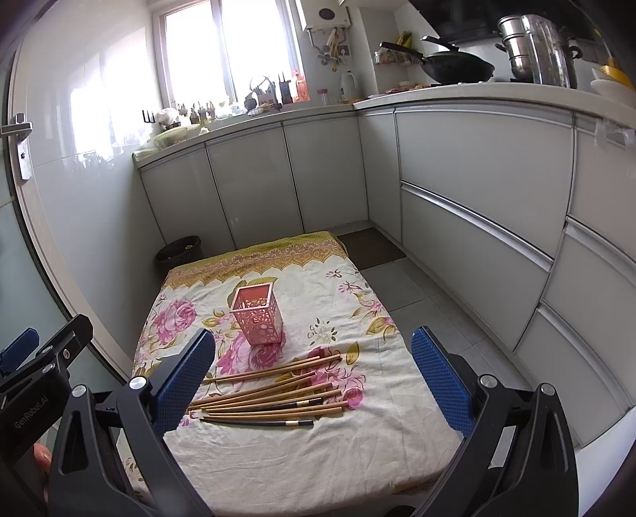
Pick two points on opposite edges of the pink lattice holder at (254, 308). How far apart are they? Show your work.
Real size ≈ 12.2 cm
Endpoints: (250, 285), (262, 344)
Size in pixels = √((262 - 250)² + (344 - 285)²) = 60 px
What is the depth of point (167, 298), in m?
0.660
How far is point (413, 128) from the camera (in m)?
0.744
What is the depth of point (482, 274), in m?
0.627
